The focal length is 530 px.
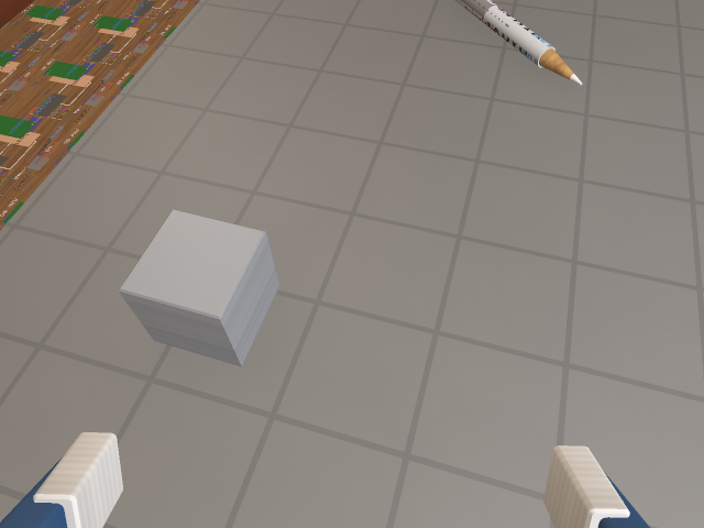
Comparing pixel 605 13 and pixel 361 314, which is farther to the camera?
pixel 605 13

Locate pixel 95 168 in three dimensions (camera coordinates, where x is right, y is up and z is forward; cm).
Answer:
(-12.0, 4.5, 24.9)

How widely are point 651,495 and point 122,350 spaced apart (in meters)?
0.18

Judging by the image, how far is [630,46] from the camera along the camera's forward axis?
0.964 feet

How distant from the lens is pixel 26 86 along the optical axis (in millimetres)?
1643

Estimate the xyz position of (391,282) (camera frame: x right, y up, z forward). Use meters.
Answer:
(0.015, -0.007, 0.209)

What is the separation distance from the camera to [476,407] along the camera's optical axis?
0.586 ft

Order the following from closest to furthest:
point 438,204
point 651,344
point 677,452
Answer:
point 677,452 < point 651,344 < point 438,204

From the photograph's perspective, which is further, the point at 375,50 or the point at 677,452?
the point at 375,50

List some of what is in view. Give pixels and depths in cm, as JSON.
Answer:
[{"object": "marker", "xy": [519, 36], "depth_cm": 28.6}, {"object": "block", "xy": [204, 286], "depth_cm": 16.7}]

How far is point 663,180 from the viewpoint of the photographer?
9.28 inches

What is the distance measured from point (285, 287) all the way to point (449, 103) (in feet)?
0.44

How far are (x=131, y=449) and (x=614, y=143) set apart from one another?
240 mm

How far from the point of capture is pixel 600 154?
0.808 ft

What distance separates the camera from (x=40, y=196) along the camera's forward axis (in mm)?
240

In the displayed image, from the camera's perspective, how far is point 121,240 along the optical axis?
22.4cm

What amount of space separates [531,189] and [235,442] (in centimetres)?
16.0

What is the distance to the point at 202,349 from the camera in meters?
0.19
